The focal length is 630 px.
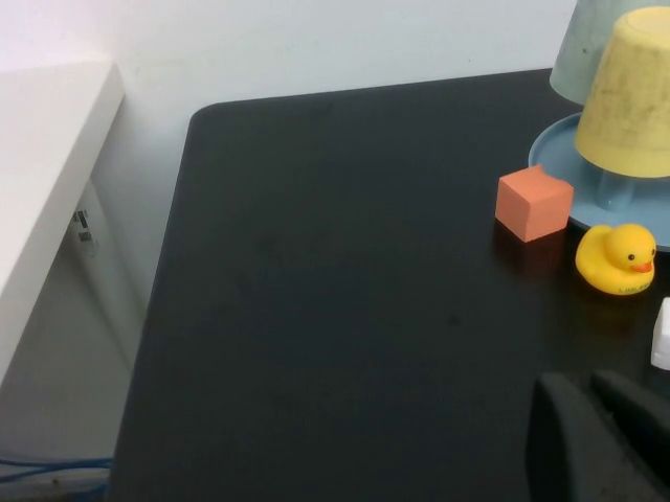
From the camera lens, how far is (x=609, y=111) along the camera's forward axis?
39.4 centimetres

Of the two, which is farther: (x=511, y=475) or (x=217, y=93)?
(x=217, y=93)

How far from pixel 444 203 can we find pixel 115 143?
39.0cm

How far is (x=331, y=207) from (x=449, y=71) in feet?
0.829

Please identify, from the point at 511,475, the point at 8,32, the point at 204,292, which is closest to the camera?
the point at 511,475

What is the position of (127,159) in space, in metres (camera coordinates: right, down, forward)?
(-0.235, -0.109, 0.714)

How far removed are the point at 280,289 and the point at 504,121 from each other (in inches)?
11.33

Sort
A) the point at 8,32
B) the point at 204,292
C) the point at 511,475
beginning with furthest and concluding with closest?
the point at 8,32 > the point at 204,292 > the point at 511,475

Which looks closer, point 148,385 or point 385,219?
point 148,385

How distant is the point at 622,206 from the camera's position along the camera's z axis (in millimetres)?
462

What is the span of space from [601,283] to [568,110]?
0.244 metres

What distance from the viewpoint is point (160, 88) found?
662mm

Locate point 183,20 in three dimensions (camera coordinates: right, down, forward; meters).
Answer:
(-0.148, -0.229, 0.618)

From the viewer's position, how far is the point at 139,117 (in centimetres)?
68.2

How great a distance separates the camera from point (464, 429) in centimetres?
34.7

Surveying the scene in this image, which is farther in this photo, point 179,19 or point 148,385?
point 179,19

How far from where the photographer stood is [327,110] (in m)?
0.641

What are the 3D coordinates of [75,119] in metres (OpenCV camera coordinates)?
(-0.228, -0.120, 0.561)

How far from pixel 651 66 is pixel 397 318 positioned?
0.210m

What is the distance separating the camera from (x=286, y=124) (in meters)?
0.625

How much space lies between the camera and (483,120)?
599mm

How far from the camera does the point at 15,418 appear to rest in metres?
0.862
